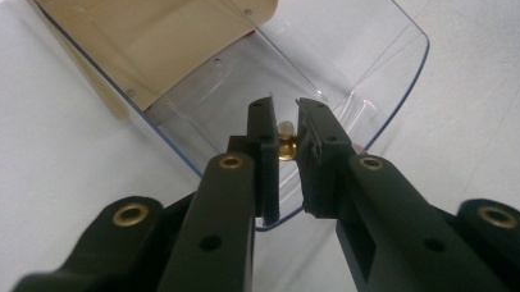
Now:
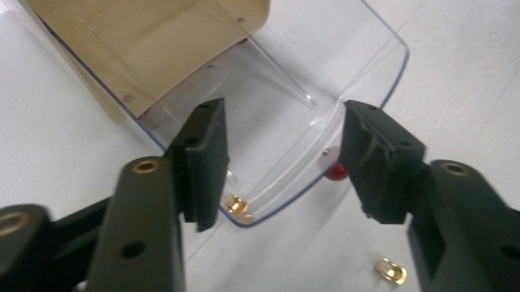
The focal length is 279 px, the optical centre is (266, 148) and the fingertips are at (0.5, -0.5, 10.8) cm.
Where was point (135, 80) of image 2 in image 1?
[137, 73]
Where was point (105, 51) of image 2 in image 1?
[106, 43]
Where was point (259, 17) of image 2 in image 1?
[267, 8]
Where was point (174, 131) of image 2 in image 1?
[179, 127]
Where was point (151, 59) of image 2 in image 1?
[155, 52]
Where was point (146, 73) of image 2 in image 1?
[149, 67]
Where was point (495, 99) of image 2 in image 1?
[511, 94]
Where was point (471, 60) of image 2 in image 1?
[487, 54]
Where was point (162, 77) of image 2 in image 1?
[166, 70]
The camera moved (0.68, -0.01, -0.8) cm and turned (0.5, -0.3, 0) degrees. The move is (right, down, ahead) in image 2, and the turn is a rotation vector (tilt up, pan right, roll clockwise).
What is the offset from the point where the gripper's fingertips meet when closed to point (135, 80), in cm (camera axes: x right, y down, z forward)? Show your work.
In image 1: (137, 73)
Lens distortion: small
With the camera's turn undone = (137, 73) rotated by (-0.5, 0.3, 0) degrees = (139, 76)
Parallax in x = 139 - 135 = 4 px, too small to triangulate
Depth by eye ≈ 16.7 cm
Right of the camera = (x - centre x) · depth / focal length = (135 - 266) · 16.7 / 279 = -7.8 cm
Down from the camera = (y - centre y) · depth / focal length = (80 - 148) · 16.7 / 279 = -4.1 cm
Offset = (right, down, depth) - fingertips = (-7.8, -4.1, 16.7) - (0.5, -0.5, 10.8) = (-8.3, -3.6, 5.9) cm
Between the fingers? no
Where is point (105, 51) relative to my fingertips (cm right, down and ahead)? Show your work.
In image 1: (106, 43)
Lens distortion: small
With the camera's turn undone = (106, 43) rotated by (-0.5, 0.3, 0) degrees = (108, 46)
Parallax in y = 46 - 51 = -5 px, too small to triangulate
Depth by eye ≈ 17.4 cm
Right of the camera = (x - centre x) · depth / focal length = (105 - 266) · 17.4 / 279 = -10.0 cm
Down from the camera = (y - centre y) · depth / focal length = (51 - 148) · 17.4 / 279 = -6.0 cm
Offset = (right, down, depth) - fingertips = (-10.0, -6.0, 17.4) - (0.5, -0.5, 10.8) = (-10.5, -5.5, 6.6) cm
Between the fingers? no
